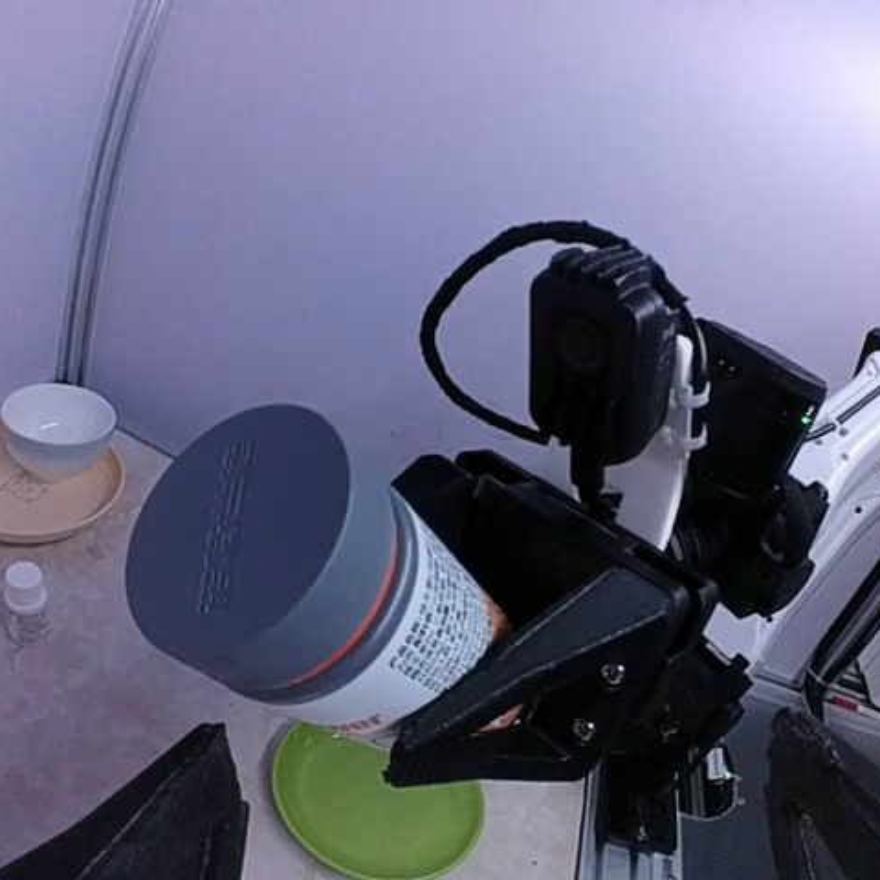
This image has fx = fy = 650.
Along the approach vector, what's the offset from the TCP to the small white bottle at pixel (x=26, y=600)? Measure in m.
Roughly 0.216 m
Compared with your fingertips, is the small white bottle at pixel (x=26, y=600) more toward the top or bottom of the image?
Top
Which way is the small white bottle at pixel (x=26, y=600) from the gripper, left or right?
Left
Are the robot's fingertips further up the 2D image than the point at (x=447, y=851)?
Yes
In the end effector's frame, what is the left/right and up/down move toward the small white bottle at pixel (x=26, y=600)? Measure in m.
Left 0.329 m / down 0.173 m
